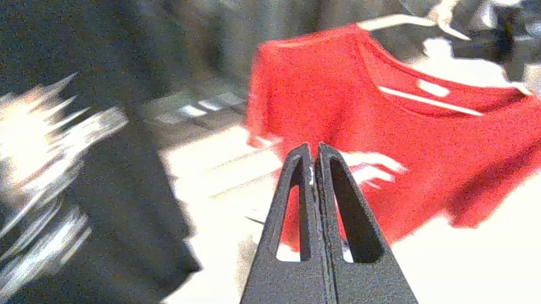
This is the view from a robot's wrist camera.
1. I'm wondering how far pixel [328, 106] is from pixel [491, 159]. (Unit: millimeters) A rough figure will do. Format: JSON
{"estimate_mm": 272}
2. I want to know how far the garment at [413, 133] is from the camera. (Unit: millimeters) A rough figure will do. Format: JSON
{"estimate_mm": 557}
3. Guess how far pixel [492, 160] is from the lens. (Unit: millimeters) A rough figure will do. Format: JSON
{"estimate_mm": 552}
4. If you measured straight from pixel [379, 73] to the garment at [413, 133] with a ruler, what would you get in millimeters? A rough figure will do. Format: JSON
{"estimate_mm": 112}
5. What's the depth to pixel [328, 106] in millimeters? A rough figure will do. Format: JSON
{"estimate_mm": 599}
